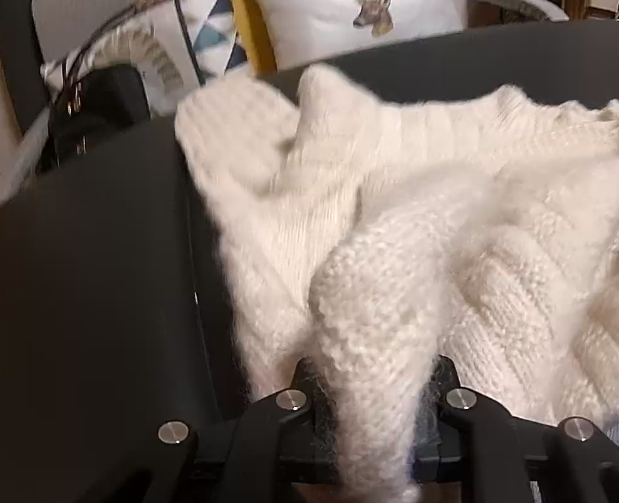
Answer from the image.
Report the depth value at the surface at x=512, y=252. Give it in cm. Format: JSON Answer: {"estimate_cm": 11}
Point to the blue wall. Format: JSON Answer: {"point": null}
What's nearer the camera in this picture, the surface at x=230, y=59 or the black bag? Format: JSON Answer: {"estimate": "black bag"}
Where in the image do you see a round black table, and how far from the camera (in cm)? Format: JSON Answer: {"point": [64, 279], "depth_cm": 30}
